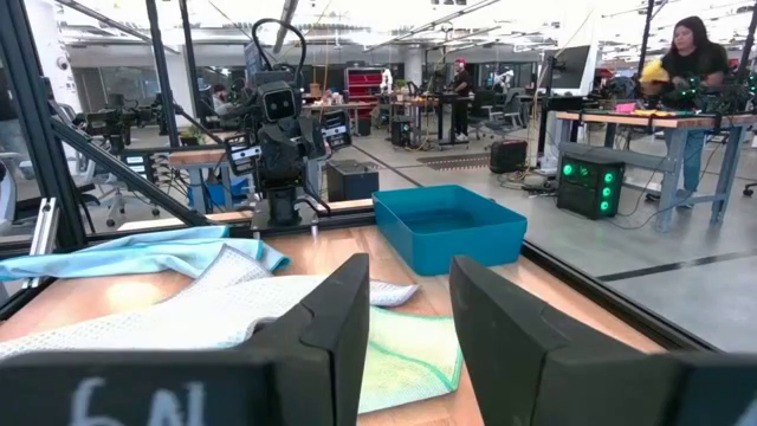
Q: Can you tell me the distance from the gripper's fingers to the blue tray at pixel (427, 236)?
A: 425mm
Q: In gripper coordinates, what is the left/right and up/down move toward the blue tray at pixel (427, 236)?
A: right 56mm; down 160mm
